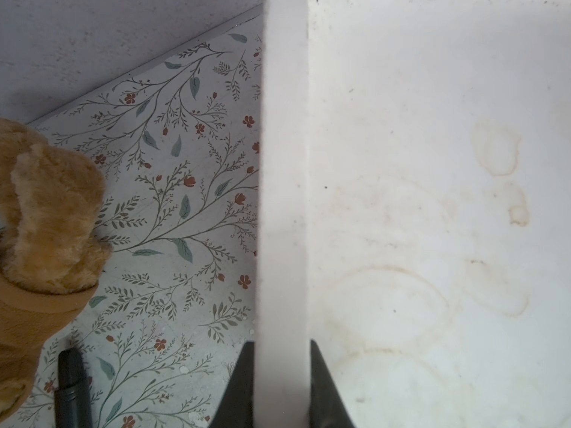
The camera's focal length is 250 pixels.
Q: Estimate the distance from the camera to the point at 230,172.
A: 34.6 cm
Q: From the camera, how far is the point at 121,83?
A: 36.6 cm
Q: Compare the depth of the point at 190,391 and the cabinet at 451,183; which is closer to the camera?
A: the cabinet at 451,183
